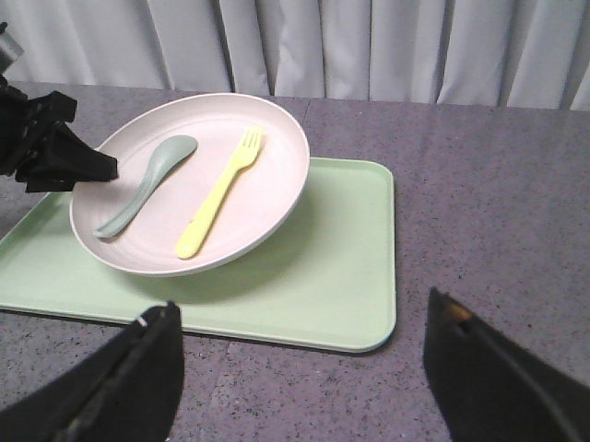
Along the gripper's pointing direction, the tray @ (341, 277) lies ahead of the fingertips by 265 mm.
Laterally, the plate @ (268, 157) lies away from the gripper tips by 29 mm left.
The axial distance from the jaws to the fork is 321 mm.
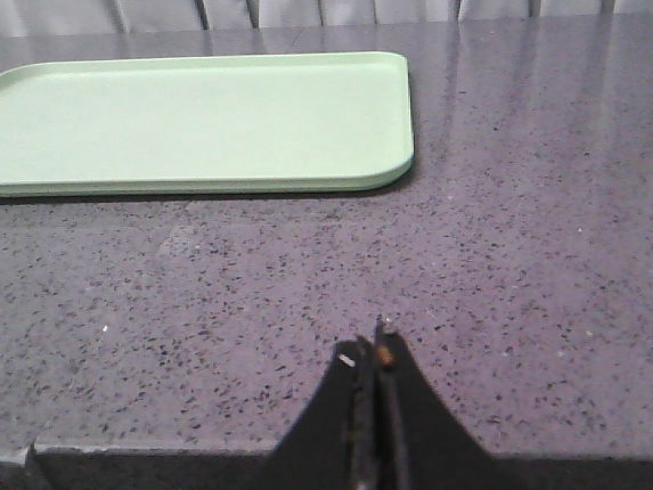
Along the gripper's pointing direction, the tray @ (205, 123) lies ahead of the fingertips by 321 mm.
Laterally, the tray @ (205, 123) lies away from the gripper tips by 121 mm left.
